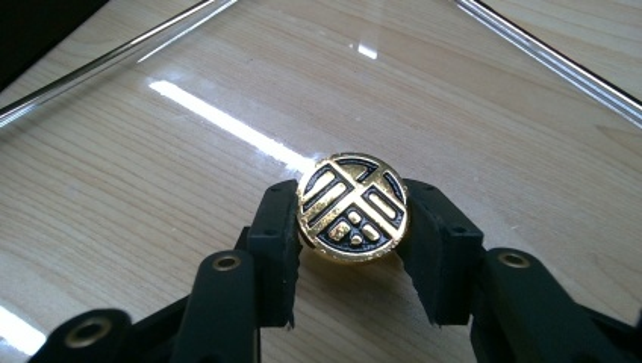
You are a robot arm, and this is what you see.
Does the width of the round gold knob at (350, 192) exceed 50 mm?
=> No.
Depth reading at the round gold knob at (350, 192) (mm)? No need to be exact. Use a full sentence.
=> The round gold knob at (350, 192) sits 92 mm from the camera.
